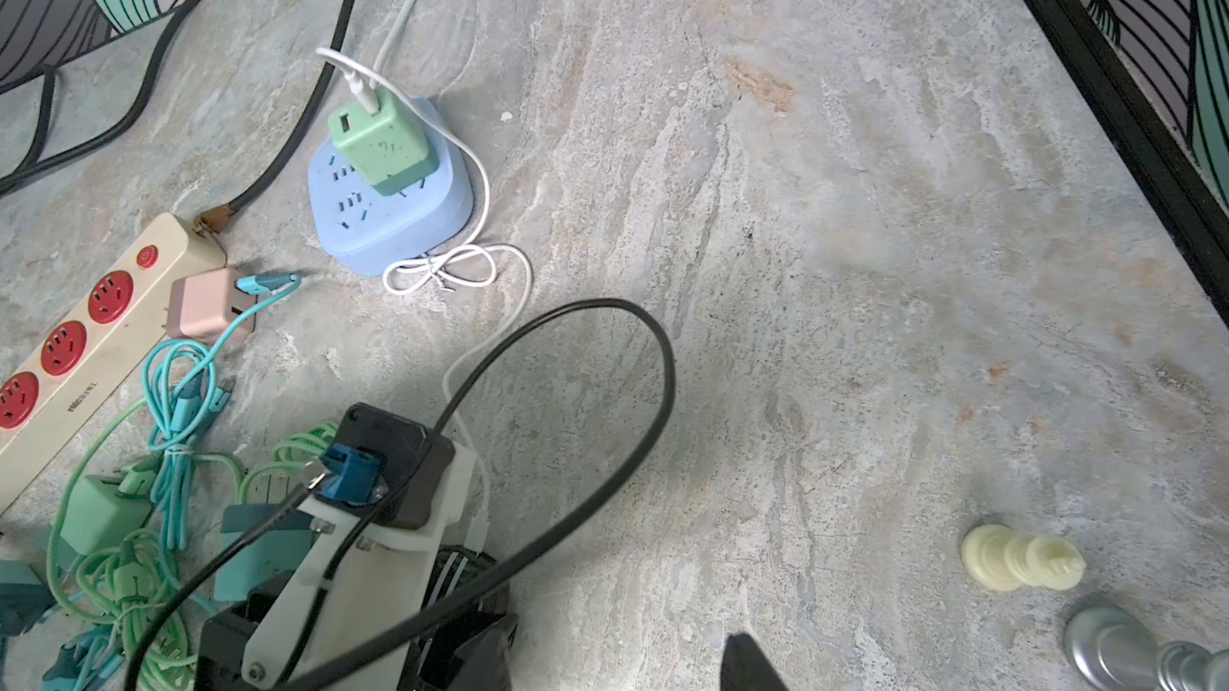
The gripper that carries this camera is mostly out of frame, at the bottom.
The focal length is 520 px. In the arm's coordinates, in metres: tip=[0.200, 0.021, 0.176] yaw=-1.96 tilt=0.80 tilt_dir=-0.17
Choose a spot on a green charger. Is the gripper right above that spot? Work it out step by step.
Green charger: pixel (383, 143)
Going straight down, the gripper lands at: (686, 591)
Gap right in the picture ≈ -0.158 m
Gap up in the picture ≈ 0.225 m
Picture right, in the arm's axes = (cos(yaw), sin(yaw)) = (cos(-1.96), sin(-1.96)) = (-0.379, -0.925)
Picture up, in the arm's axes = (-sin(yaw), cos(yaw)) = (0.925, -0.379)
Move = gap right × picture right + gap up × picture up = -0.158 × (-0.379, -0.925) + 0.225 × (0.925, -0.379) = (0.268, 0.061) m
Target = tip + move = (0.200, 0.021) + (0.268, 0.061) = (0.468, 0.082) m
Length of the move = √(0.268² + 0.061²) = 0.275 m
Lined up (within 0.02 m)? 0.275 ≥ 0.02, so no
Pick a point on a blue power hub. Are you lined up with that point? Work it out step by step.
Blue power hub: pixel (406, 231)
Going straight down, the gripper lands at: (686, 591)
Gap right in the picture ≈ -0.166 m
Gap up in the picture ≈ 0.196 m
Picture right, in the arm's axes = (cos(yaw), sin(yaw)) = (cos(-1.96), sin(-1.96)) = (-0.379, -0.925)
Picture up, in the arm's axes = (-sin(yaw), cos(yaw)) = (0.925, -0.379)
Move = gap right × picture right + gap up × picture up = -0.166 × (-0.379, -0.925) + 0.196 × (0.925, -0.379) = (0.244, 0.079) m
Target = tip + move = (0.200, 0.021) + (0.244, 0.079) = (0.444, 0.100) m
Length of the move = √(0.244² + 0.079²) = 0.256 m
Lined up (within 0.02 m)? 0.256 ≥ 0.02, so no
